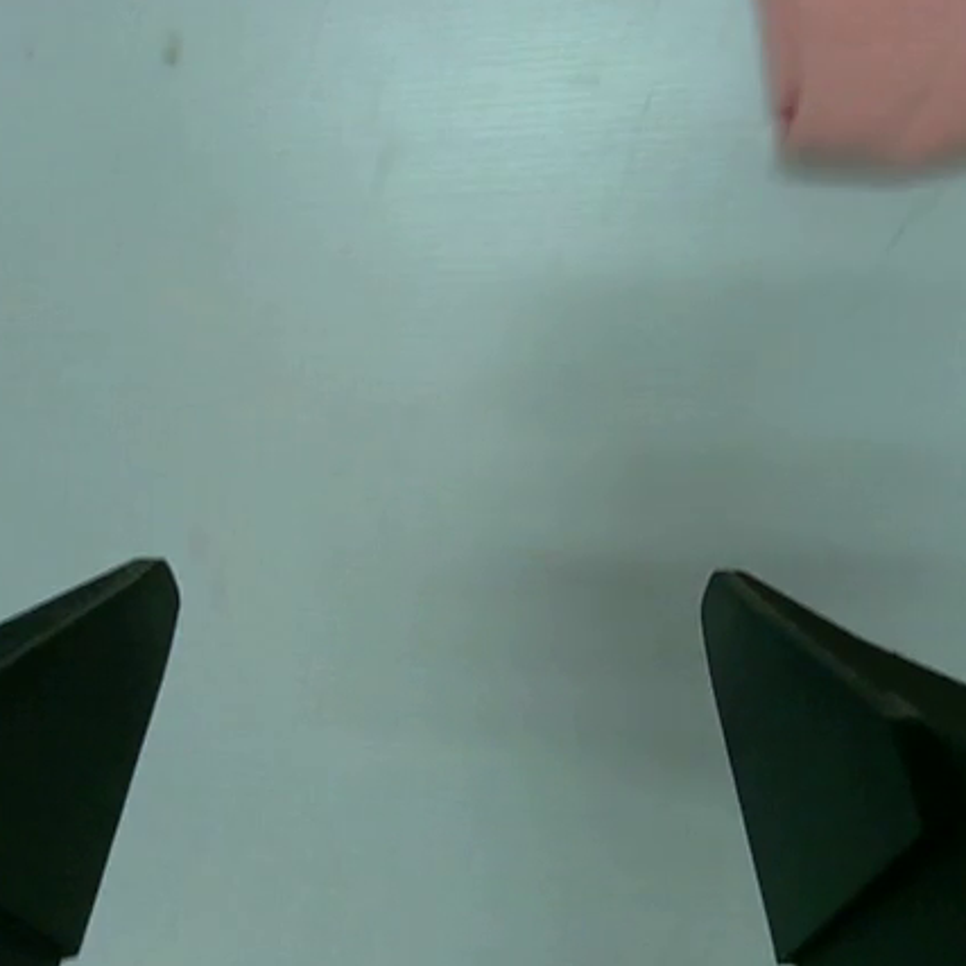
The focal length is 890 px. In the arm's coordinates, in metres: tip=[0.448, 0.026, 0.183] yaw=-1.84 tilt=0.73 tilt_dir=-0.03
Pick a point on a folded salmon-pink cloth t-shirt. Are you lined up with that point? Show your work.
Folded salmon-pink cloth t-shirt: at (946, 37)
Spot straight below the gripper: (556, 454)
Error right in the picture ≈ 0.112 m
Error up in the picture ≈ 0.129 m
Picture right, in the arm's axes = (cos(yaw), sin(yaw)) = (cos(-1.84), sin(-1.84)) = (-0.266, -0.964)
Picture up, in the arm's axes = (-sin(yaw), cos(yaw)) = (0.964, -0.266)
Move = error right × picture right + error up × picture up = 0.112 × (-0.266, -0.964) + 0.129 × (0.964, -0.266) = (0.095, -0.142) m
Goal = tip + move = (0.448, 0.026) + (0.095, -0.142) = (0.543, -0.116) m
Length of the move = √(0.095² + (-0.142)²) = 0.171 m
Lined up (within 0.02 m)? 0.171 ≥ 0.02, so no
